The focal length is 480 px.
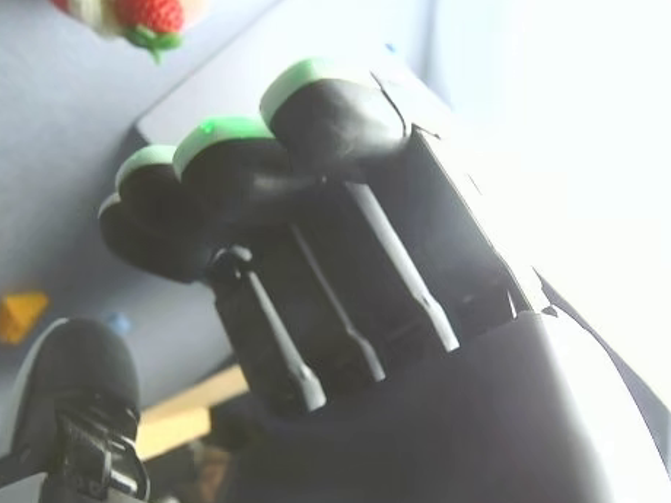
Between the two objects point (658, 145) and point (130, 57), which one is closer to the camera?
point (130, 57)

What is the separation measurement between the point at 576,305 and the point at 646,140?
0.863 ft

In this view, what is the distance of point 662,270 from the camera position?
0.48 m

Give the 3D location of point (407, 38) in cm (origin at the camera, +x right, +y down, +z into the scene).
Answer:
(6.3, -18.5, 45.0)

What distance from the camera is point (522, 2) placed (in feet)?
1.24

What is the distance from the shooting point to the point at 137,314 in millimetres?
499

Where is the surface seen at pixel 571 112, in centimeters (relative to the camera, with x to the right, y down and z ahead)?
(19.7, -11.5, 42.7)

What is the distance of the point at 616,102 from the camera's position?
394 mm

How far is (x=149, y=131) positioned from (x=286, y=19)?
0.11 m

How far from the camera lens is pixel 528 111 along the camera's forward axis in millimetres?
456

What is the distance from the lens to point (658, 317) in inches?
20.23

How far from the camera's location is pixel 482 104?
0.49 meters

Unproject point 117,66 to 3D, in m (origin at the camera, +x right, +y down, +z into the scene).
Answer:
(-0.118, -0.099, 0.269)

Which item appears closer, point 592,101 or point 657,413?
point 592,101

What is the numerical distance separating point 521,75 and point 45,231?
1.280 feet

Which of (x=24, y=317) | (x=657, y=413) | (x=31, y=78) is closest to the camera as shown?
(x=31, y=78)

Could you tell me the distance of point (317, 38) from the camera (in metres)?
0.30

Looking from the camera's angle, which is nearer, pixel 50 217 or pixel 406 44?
pixel 50 217

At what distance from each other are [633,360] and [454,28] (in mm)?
438

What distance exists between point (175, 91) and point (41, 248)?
144mm

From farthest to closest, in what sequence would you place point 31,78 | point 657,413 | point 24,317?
point 657,413 → point 24,317 → point 31,78

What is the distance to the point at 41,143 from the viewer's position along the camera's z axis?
0.889ft

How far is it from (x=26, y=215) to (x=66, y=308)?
5.18 inches
